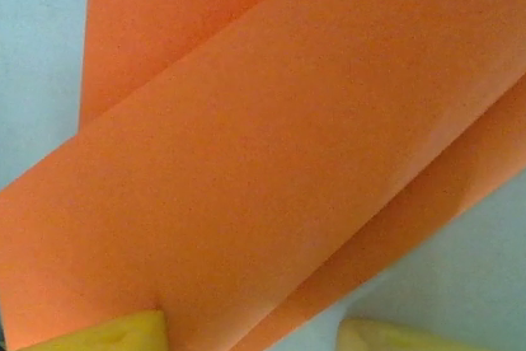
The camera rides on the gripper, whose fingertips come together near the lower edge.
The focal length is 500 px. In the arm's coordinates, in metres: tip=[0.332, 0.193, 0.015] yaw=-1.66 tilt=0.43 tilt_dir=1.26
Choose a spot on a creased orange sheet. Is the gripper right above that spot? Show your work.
Creased orange sheet: pixel (205, 195)
Going straight down, the gripper lands at: (268, 326)
Offset right in the picture ≈ -0.010 m
Offset up in the picture ≈ 0.028 m
Picture right, in the arm's axes = (cos(yaw), sin(yaw)) = (cos(-1.66), sin(-1.66)) = (-0.089, -0.996)
Picture up, in the arm's axes = (-sin(yaw), cos(yaw)) = (0.996, -0.089)
Move = offset right × picture right + offset up × picture up = -0.010 × (-0.089, -0.996) + 0.028 × (0.996, -0.089) = (0.029, 0.007) m
New position = tip + move = (0.332, 0.193) + (0.029, 0.007) = (0.361, 0.200) m
Length of the move = √(0.029² + 0.007²) = 0.030 m
Lined up (within 0.02 m)? 0.030 ≥ 0.02, so no
